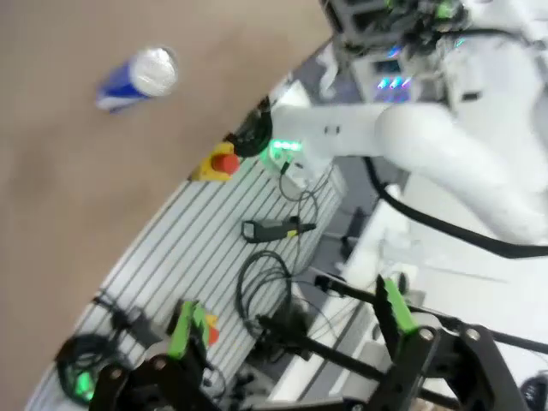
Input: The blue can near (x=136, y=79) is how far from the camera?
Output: In camera coordinates, the blue can near (x=136, y=79) has a depth of 24.2 cm.
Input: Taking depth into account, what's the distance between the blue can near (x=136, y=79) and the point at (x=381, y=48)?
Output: The real-world distance between the blue can near (x=136, y=79) and the point at (x=381, y=48) is approximately 262.7 cm.
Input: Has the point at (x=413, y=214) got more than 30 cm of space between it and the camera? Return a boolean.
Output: True
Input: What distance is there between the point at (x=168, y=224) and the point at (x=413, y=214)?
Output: The actual distance between the point at (x=168, y=224) and the point at (x=413, y=214) is close to 45.7 cm.
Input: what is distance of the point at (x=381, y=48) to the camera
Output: The distance from the camera to the point at (x=381, y=48) comes out to 229.3 cm.
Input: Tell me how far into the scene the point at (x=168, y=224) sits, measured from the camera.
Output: The point at (x=168, y=224) sits 58.1 cm from the camera.
